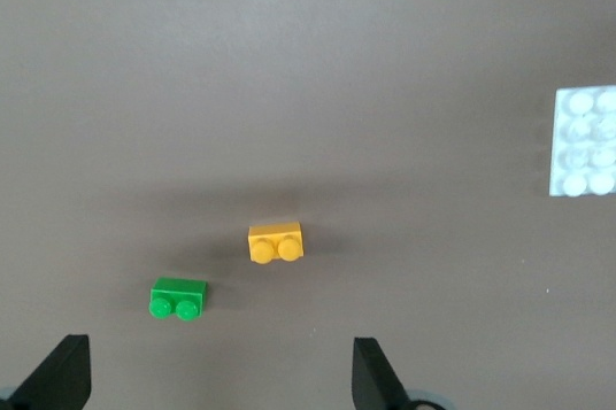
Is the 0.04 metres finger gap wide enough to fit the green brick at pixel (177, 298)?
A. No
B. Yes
A
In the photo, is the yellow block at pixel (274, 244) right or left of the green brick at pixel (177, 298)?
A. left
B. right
B
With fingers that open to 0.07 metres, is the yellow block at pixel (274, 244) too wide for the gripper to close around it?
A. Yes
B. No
B
